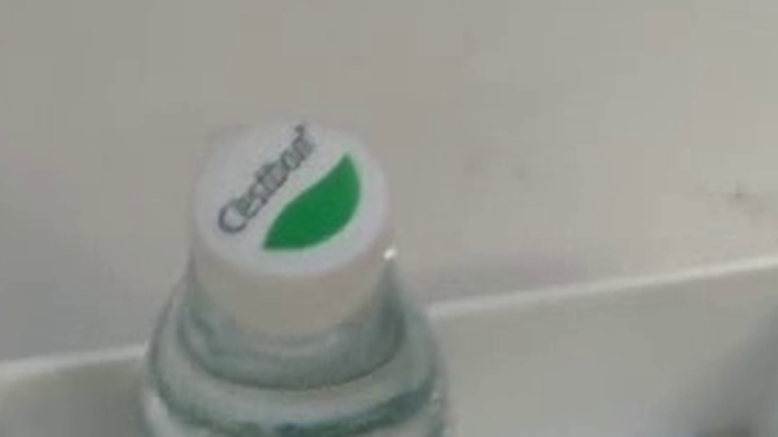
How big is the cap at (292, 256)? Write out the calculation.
Physical size ≈ 3.3 cm
Edges: (292, 126), (292, 333)
Apparent size = 333 - 126 = 207 px
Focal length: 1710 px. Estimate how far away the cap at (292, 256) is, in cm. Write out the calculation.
Distance = focal length * physical size / apparent size = 1710 * 3.3 / 207 = 27.3 cm
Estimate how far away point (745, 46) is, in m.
0.526
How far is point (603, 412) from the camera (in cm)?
43.1
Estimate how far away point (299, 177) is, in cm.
26.7
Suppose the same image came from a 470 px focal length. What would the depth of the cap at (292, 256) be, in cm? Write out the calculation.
Distance = focal length * physical size / apparent size = 470 * 3.3 / 207 = 7.5 cm
